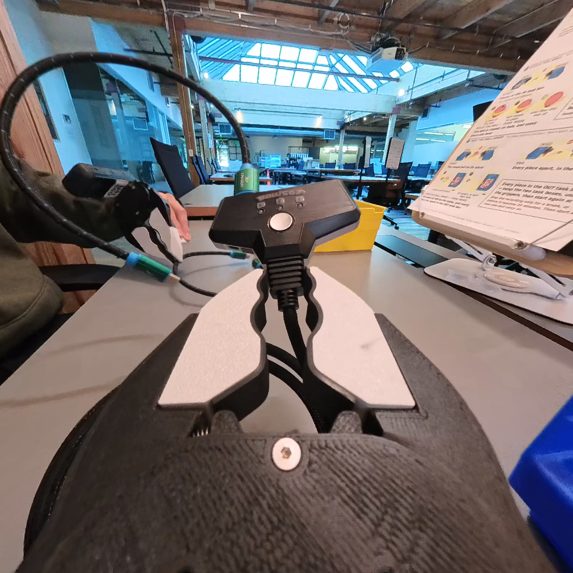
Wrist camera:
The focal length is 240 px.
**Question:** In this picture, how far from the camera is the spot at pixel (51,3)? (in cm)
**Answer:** 340 cm

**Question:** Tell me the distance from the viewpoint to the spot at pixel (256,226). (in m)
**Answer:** 0.15 m

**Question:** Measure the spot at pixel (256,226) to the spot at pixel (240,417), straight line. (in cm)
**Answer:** 11 cm

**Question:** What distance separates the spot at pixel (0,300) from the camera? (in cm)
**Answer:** 26 cm

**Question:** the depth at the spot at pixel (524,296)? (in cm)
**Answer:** 39 cm

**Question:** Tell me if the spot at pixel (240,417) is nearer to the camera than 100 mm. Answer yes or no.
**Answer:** yes

